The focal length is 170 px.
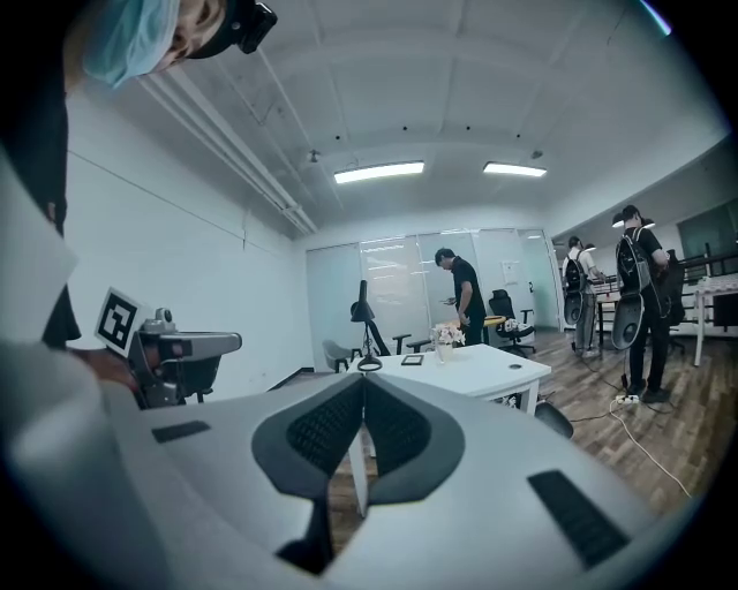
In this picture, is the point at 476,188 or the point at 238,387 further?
the point at 476,188

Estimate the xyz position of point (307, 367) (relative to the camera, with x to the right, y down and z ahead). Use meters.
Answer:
(-1.179, 1.471, 3.046)

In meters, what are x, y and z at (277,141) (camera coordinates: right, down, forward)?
(-1.382, -2.247, 1.946)

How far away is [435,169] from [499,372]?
11.735ft

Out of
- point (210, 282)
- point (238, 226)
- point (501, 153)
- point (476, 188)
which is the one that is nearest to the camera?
point (210, 282)

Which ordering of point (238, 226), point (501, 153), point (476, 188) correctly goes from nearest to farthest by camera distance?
point (238, 226) → point (501, 153) → point (476, 188)

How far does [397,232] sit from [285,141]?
2.441 m

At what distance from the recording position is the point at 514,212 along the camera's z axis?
293.5cm

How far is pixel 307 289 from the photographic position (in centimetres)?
322.9

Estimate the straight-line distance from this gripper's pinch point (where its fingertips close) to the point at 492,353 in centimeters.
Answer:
107.8

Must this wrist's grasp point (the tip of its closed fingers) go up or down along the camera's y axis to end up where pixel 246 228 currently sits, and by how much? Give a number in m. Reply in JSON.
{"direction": "up", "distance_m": 0.898}

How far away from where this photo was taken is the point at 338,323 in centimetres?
309.5

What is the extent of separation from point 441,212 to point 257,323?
367.4 cm

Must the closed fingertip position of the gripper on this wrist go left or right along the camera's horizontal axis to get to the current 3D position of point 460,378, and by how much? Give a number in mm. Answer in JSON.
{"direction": "right", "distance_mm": 388}

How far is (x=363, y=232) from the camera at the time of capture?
3.216m

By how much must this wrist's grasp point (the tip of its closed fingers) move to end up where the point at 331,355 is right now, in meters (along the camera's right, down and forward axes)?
(-0.386, 0.632, 1.619)

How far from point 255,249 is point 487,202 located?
4407 millimetres

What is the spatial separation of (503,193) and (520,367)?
4199 millimetres

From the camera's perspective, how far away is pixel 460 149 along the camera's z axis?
2.286m

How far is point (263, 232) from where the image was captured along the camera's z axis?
240.8 cm

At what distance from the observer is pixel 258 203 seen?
7.497 ft

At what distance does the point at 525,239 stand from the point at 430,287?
244.2 cm

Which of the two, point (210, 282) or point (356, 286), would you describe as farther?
point (356, 286)

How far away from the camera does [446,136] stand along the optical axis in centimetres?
210.3

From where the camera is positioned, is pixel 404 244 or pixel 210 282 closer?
pixel 210 282

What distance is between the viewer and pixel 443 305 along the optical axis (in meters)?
2.928

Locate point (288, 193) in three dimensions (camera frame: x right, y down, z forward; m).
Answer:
(-1.570, -1.903, 2.960)
